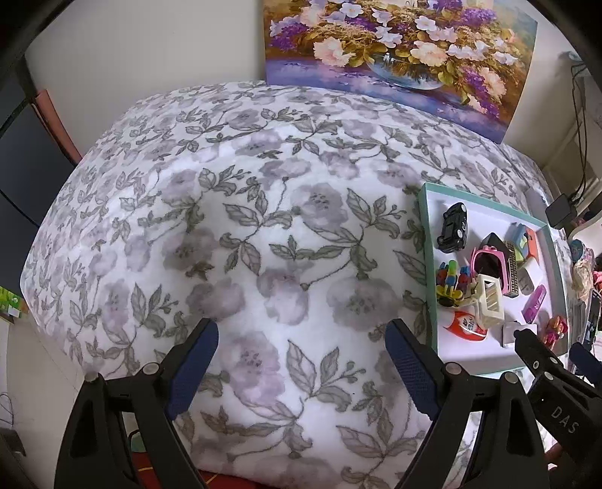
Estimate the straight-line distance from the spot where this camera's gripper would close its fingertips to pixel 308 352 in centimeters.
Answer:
9.6

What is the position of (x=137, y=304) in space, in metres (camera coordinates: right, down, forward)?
(-0.200, 0.057, 0.229)

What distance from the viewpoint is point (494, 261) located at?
202mm

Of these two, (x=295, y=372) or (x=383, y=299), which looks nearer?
(x=295, y=372)

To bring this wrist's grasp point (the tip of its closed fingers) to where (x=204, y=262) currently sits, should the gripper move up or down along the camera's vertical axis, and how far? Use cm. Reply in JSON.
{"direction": "up", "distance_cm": 3.1}

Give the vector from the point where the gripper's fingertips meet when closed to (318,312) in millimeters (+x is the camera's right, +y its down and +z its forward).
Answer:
(18, 19, 95)

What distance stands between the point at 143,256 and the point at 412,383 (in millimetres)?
314

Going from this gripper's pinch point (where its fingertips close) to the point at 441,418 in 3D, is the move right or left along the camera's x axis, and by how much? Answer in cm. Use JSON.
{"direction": "right", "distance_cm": 4.2}

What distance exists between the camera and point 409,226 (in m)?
0.26

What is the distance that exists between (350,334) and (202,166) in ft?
1.03

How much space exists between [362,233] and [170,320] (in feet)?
0.79

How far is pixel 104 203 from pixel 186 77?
46.0 centimetres

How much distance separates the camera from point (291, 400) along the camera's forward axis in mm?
189

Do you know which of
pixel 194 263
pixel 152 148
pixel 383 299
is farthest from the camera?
pixel 152 148

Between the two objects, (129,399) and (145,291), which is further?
(145,291)

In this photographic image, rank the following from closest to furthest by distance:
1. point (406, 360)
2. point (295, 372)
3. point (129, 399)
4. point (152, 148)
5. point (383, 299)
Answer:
point (129, 399) → point (406, 360) → point (295, 372) → point (383, 299) → point (152, 148)

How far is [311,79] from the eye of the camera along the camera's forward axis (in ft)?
1.33

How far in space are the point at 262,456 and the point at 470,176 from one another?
494 mm

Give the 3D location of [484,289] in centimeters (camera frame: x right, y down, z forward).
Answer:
(18.7, 3.1, 17.9)

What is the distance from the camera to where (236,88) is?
43.9cm

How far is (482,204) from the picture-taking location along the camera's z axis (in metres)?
0.26

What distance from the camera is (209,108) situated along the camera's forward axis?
1.320ft

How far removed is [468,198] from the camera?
10.08 inches

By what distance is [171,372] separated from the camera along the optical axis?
6.8 centimetres

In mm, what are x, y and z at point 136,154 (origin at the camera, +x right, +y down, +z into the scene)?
(-337, -215, 355)

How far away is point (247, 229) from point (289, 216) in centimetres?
5.3

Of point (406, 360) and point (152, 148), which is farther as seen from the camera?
point (152, 148)
